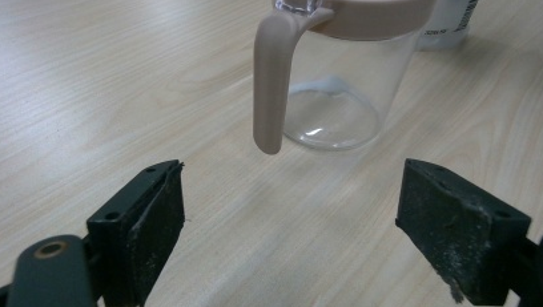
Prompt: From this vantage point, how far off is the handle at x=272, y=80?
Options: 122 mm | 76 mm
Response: 122 mm

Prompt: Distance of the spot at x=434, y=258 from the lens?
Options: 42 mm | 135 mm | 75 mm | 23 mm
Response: 75 mm

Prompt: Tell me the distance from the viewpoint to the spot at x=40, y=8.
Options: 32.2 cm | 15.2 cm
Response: 32.2 cm

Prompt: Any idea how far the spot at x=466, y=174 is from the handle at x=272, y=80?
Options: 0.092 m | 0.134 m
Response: 0.134 m

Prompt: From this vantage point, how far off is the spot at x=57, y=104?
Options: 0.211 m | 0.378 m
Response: 0.211 m

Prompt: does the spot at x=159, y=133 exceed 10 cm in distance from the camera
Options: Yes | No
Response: Yes

